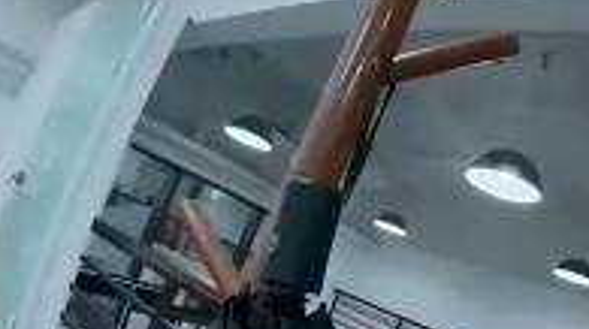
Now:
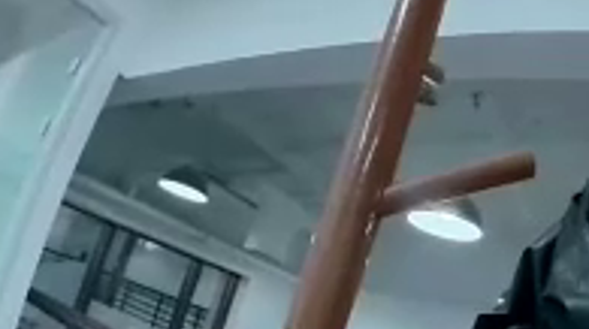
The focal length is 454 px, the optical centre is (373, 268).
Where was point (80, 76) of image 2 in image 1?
[150, 20]
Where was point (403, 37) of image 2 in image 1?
out of view
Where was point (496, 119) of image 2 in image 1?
[566, 83]
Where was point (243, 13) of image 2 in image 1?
out of view
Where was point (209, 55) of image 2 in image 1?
[276, 2]
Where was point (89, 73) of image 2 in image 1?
[159, 17]
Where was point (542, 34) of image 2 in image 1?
out of view
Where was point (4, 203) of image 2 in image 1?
[74, 138]
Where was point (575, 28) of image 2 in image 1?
out of view
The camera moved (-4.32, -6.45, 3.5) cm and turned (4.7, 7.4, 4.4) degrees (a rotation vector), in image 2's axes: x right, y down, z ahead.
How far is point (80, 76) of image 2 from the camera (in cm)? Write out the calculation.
Same point in image 1: (150, 20)
Lens distortion: too large to triangulate
Depth by eye ≈ 182.6 cm
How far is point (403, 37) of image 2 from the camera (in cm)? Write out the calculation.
Same point in image 1: out of view, so can't triangulate
Depth by eye ≈ 25.1 cm
